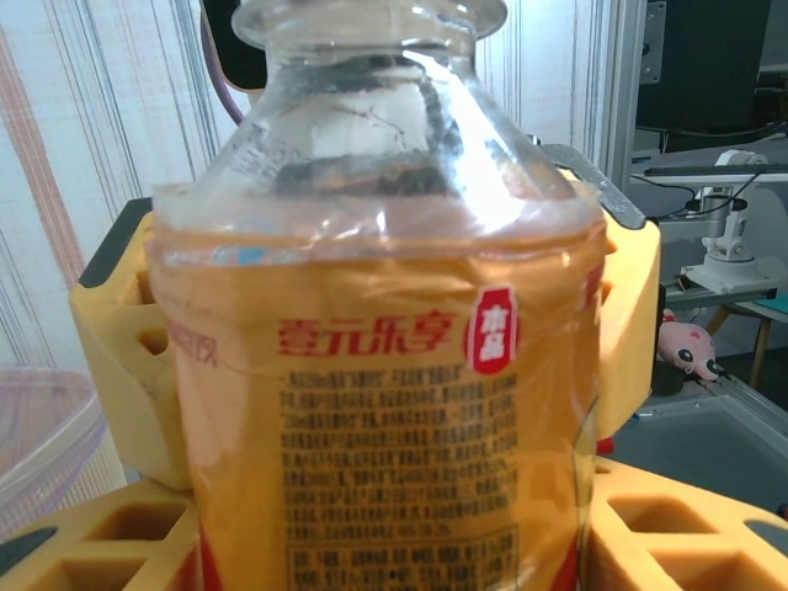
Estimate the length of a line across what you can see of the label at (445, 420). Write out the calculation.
Physical size ~ 4.7 cm
Edge pixels: (186, 435), (591, 413)
Size in pixels = sqrt((591 - 186)**2 + (435 - 413)**2) = 406 px
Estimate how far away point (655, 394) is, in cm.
85.6
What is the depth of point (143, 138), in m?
0.62
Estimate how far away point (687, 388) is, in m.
0.87
